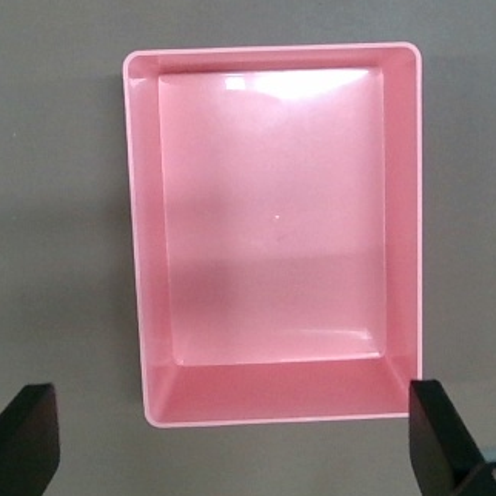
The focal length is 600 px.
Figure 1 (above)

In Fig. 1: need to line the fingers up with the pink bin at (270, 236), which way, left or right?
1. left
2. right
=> 2
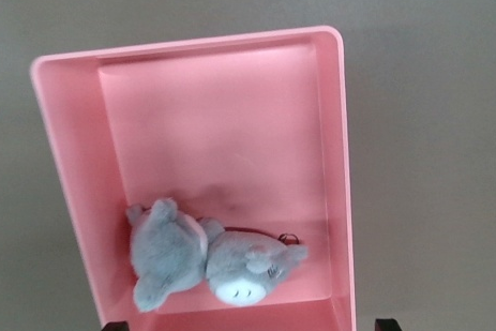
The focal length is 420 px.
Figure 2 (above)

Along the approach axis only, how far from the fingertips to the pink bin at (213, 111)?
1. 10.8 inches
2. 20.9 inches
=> 1
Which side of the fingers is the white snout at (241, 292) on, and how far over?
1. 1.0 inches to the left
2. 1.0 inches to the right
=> 1
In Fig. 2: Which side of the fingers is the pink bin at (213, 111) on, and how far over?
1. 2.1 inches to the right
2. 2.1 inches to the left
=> 2
